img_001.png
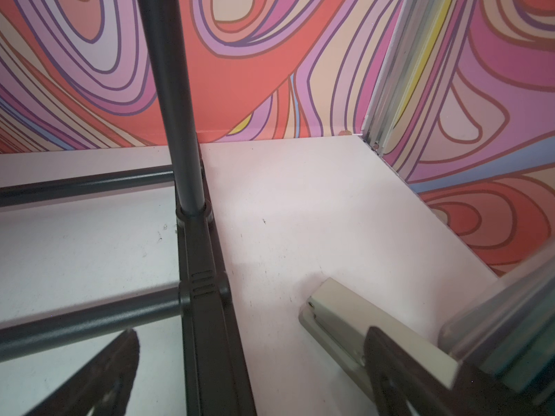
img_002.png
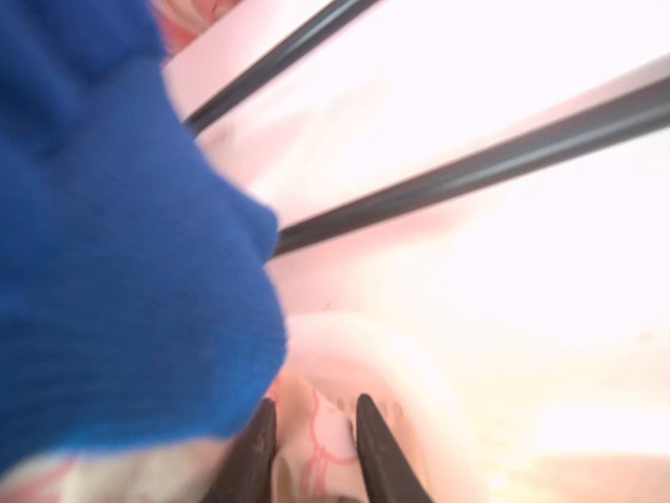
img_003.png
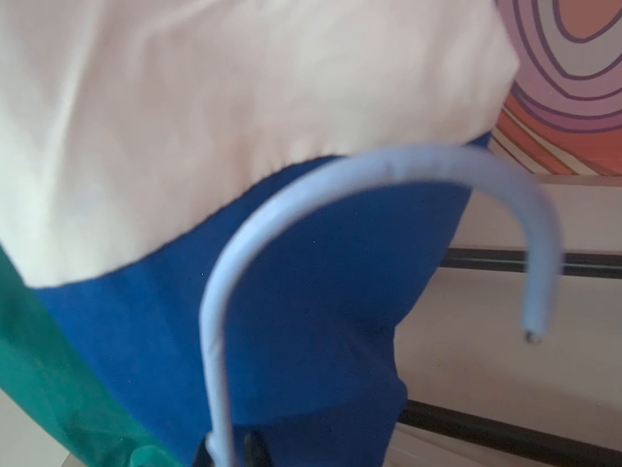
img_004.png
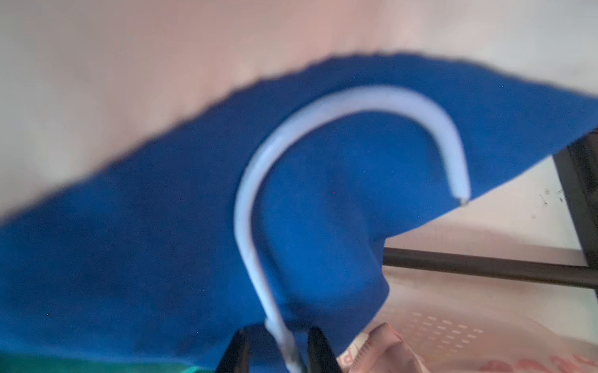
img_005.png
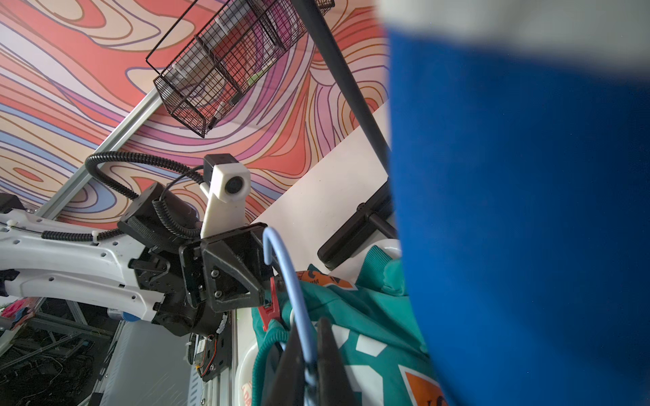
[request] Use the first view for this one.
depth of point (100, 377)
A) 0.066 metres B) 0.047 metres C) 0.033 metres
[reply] A
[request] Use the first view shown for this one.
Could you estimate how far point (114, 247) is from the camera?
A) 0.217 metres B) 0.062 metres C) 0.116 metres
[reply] A
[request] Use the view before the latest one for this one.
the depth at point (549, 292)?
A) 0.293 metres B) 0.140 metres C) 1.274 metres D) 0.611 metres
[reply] A
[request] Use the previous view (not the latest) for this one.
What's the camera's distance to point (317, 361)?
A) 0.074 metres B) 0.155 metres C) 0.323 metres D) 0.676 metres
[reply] A
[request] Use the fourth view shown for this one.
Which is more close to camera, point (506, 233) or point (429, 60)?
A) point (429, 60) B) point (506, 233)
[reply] A
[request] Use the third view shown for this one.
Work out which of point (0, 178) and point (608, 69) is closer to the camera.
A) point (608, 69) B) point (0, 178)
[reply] B
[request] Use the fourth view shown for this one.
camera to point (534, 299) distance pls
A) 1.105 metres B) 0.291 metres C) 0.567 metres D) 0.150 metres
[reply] B
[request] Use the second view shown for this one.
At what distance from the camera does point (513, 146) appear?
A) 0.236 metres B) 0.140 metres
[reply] B
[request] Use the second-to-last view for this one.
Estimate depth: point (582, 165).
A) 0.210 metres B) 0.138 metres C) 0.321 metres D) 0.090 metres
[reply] C
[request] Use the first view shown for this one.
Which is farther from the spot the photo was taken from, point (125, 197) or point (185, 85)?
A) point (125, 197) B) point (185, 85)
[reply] A
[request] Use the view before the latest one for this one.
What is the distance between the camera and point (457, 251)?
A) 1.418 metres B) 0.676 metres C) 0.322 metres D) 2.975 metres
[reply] C
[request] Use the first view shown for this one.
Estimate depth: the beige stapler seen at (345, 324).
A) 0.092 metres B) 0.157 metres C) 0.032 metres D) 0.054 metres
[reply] B
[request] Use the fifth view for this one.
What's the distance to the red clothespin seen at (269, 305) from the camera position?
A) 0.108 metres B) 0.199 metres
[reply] B
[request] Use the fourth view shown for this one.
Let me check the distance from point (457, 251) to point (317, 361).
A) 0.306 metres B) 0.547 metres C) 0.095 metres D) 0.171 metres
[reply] A
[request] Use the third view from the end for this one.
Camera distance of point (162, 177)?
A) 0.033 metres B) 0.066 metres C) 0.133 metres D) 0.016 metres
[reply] B
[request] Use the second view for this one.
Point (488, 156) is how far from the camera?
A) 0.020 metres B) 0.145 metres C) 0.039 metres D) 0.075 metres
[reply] B
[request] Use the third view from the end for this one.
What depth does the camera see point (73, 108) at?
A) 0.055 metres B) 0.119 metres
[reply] A
